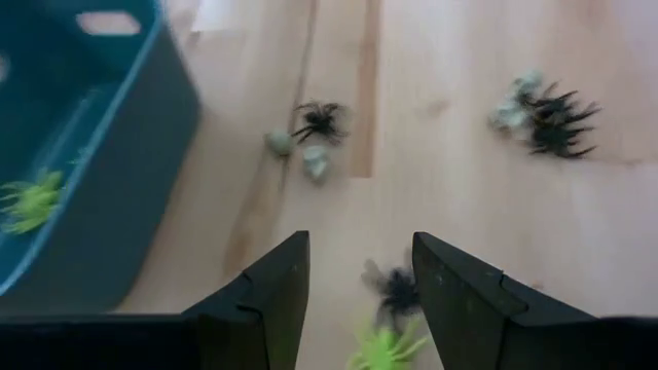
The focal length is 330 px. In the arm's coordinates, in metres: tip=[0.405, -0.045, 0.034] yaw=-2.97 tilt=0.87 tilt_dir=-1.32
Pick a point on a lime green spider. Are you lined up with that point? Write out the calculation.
Lime green spider: at (35, 196)
Going straight down, the gripper lands at: (364, 276)
Error right in the image ≈ -0.167 m
Error up in the image ≈ 0.043 m
Image right, in the arm's axes = (cos(yaw), sin(yaw)) = (cos(-2.97), sin(-2.97)) = (-0.985, -0.171)
Image up, in the arm's axes = (-sin(yaw), cos(yaw)) = (0.171, -0.985)
Move = error right × image right + error up × image up = -0.167 × (-0.985, -0.171) + 0.043 × (0.171, -0.985) = (0.172, -0.014) m
Target = tip + move = (0.405, -0.045) + (0.172, -0.014) = (0.577, -0.059) m
Length of the move = √(0.172² + (-0.014)²) = 0.173 m
Lined up (within 0.02 m)? 0.173 ≥ 0.02, so no
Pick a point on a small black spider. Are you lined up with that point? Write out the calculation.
Small black spider: at (321, 112)
Going straight down, the gripper lands at: (364, 276)
Error right in the image ≈ -0.019 m
Error up in the image ≈ 0.089 m
Image right, in the arm's axes = (cos(yaw), sin(yaw)) = (cos(-2.97), sin(-2.97)) = (-0.985, -0.171)
Image up, in the arm's axes = (-sin(yaw), cos(yaw)) = (0.171, -0.985)
Move = error right × image right + error up × image up = -0.019 × (-0.985, -0.171) + 0.089 × (0.171, -0.985) = (0.034, -0.084) m
Target = tip + move = (0.405, -0.045) + (0.034, -0.084) = (0.439, -0.129) m
Length of the move = √(0.034² + (-0.084)²) = 0.091 m
Lined up (within 0.02 m)? 0.091 ≥ 0.02, so no
